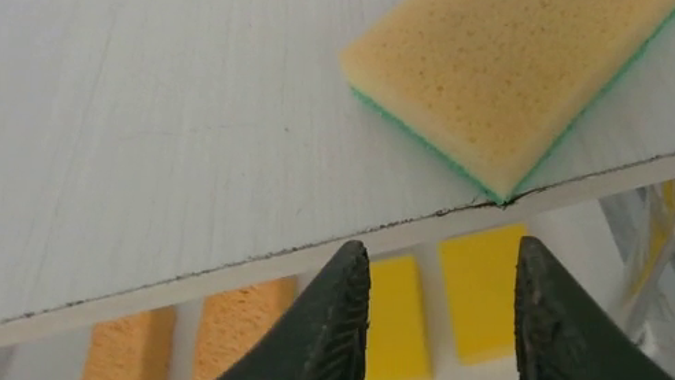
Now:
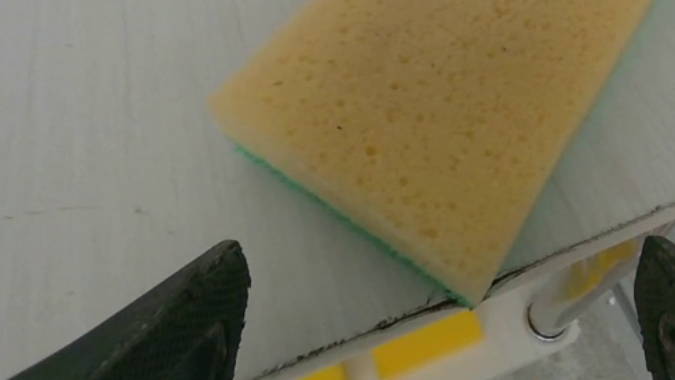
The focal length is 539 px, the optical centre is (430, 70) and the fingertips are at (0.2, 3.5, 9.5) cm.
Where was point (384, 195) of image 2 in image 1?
[444, 115]
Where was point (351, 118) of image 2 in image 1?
[429, 68]
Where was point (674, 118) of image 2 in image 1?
out of view
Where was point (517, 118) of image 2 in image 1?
[544, 74]
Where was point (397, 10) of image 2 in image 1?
[469, 1]
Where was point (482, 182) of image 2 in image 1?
[512, 112]
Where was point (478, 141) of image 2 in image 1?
[513, 87]
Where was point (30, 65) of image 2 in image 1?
[225, 37]
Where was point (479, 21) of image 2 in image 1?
[527, 10]
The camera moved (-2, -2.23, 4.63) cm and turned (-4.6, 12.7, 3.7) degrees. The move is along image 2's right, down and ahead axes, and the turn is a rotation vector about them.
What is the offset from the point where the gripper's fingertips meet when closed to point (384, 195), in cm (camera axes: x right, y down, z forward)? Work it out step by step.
Match in image 1: (444, 115)
Lens distortion: small
With the camera's turn undone = (444, 115) rotated by (4.6, -12.7, -3.7) degrees = (325, 75)
Shift in y = 75 - 195 = -120 px
Pixels from centre = 75 - 70 = 5 px
Depth = (focal length · move down - pixels from centre · move ahead) / shift = (539 · (-2.23) - 5 · 4.63) / (-120) = (-1201.97 - 23.15) / (-120) = -1225.12 / (-120) = 10.2 cm
Right of the camera = (x - centre x) · depth / focal length = (384 - 430) · 10.2 / 539 = -0.9 cm
Down from the camera = (y - centre y) · depth / focal length = (195 - 70) · 10.2 / 539 = 2.4 cm
Offset = (right, down, depth) - fingertips = (-0.9, 2.4, 10.2) - (0.2, 3.5, 9.5) = (-1.1, -1.1, 0.7) cm
Between the fingers? maybe
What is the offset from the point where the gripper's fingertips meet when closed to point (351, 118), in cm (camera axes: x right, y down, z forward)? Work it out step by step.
Match in image 1: (429, 68)
Lens distortion: small
With the camera's turn undone = (429, 68) rotated by (4.6, -12.7, -3.7) degrees = (306, 28)
Shift in y = 28 - 118 = -90 px
Pixels from centre = 28 - 70 = -42 px
Depth = (focal length · move down - pixels from centre · move ahead) / shift = (539 · (-2.23) - (-42) · 4.63) / (-90) = (-1201.97 - (-194.46)) / (-90) = -1007.51 / (-90) = 11.2 cm
Right of the camera = (x - centre x) · depth / focal length = (351 - 430) · 11.2 / 539 = -1.6 cm
Down from the camera = (y - centre y) · depth / focal length = (118 - 70) · 11.2 / 539 = 1.0 cm
Offset = (right, down, depth) - fingertips = (-1.6, 1.0, 11.2) - (0.2, 3.5, 9.5) = (-1.8, -2.5, 1.7) cm
Between the fingers? no
